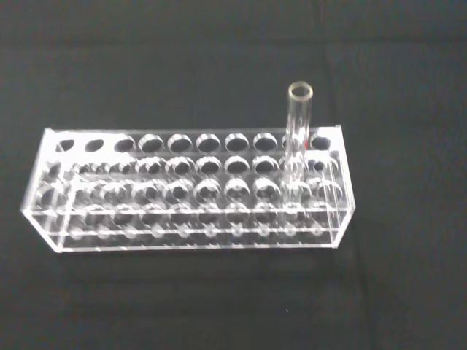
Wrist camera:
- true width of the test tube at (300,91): 16 mm
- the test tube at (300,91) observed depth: 301 mm
